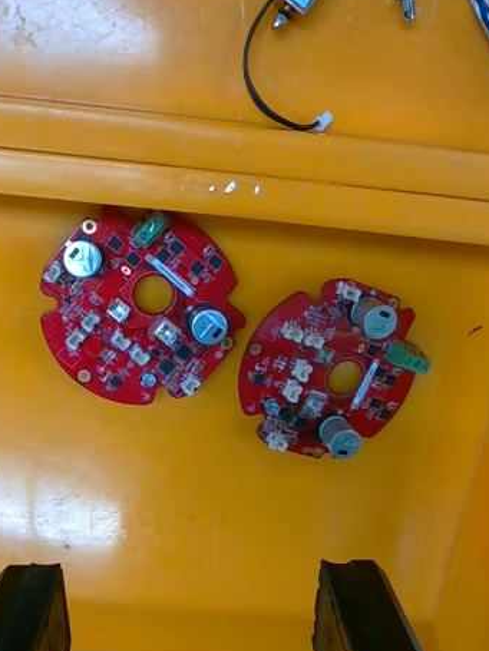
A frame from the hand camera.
The point at (347, 428) is at a depth of 278 millimetres.
The camera is separated from the point at (149, 624) by 324 millimetres.
The camera is separated from the point at (360, 339) by 275 millimetres.
The distance between the camera and the point at (29, 400) comes out to 276 millimetres.
From the lens, the point at (2, 537) is about 298 millimetres away.
The photo places the point at (383, 462) at a depth of 307 millimetres.
